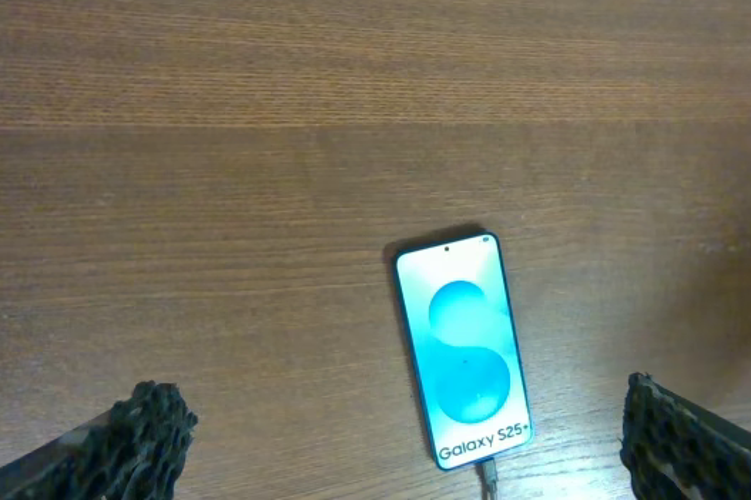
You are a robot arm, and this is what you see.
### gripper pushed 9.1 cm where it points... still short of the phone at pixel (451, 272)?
yes

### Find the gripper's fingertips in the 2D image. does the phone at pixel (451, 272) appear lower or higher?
In the 2D image, the phone at pixel (451, 272) appears higher than the gripper's fingertips.

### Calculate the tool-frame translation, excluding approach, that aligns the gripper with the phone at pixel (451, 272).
You'd move 3 cm right and 8 cm down.

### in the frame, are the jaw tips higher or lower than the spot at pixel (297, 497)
In the frame, the jaw tips appear higher than the spot at pixel (297, 497).

